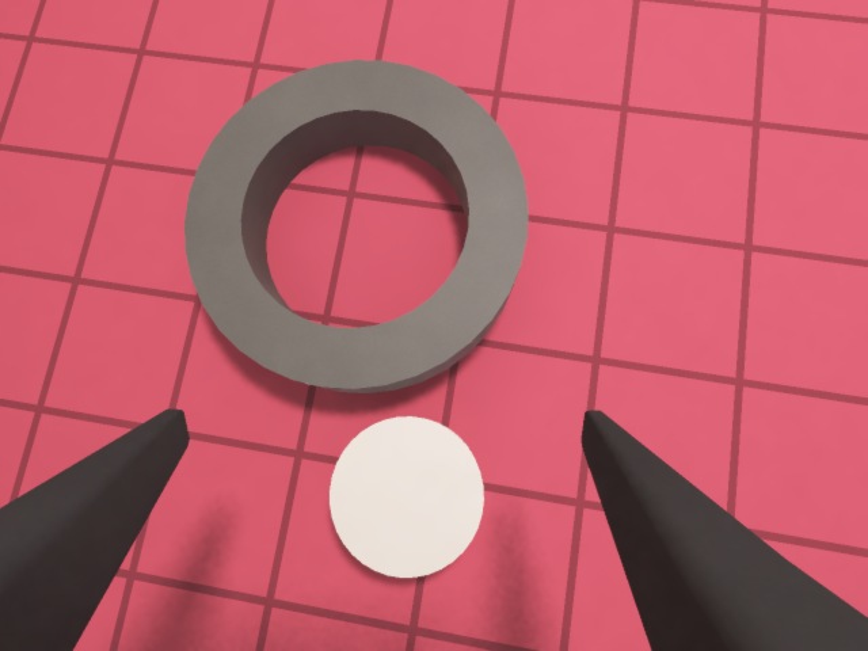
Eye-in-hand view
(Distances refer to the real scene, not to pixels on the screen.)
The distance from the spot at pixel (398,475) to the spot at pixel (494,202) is 93 mm.
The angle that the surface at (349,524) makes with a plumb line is 90°.
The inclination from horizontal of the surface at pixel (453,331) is 0°.
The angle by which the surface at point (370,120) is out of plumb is 0°.
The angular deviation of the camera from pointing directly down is 11°.
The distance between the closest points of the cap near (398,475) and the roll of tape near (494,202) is 10 mm.
